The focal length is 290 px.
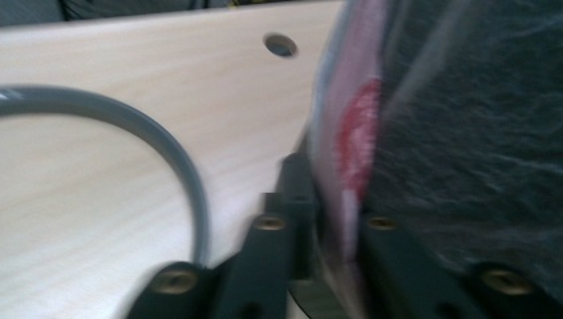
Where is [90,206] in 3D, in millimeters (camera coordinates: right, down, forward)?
(-150, 37, 225)

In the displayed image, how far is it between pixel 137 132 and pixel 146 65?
0.300ft

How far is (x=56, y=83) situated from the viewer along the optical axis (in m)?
0.269

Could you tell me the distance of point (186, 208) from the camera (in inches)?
9.74

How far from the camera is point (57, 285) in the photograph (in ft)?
0.636

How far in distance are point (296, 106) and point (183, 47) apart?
0.502 feet

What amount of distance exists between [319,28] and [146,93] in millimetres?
293

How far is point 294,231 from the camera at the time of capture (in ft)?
0.232

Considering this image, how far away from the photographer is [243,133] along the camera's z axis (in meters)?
0.306

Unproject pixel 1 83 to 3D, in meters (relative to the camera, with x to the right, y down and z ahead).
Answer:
(-0.248, -0.068, 0.254)

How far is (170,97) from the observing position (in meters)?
0.301

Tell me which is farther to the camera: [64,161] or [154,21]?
[154,21]

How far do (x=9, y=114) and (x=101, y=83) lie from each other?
7.6cm

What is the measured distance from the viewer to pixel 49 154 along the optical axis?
0.234 m

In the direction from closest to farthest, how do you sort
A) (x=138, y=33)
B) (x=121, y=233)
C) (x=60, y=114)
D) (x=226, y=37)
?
(x=121, y=233) → (x=60, y=114) → (x=138, y=33) → (x=226, y=37)

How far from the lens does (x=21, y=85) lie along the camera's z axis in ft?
0.845

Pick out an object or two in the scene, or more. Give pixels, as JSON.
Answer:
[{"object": "ring", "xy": [165, 145]}]

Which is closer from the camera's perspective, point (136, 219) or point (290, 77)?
point (136, 219)
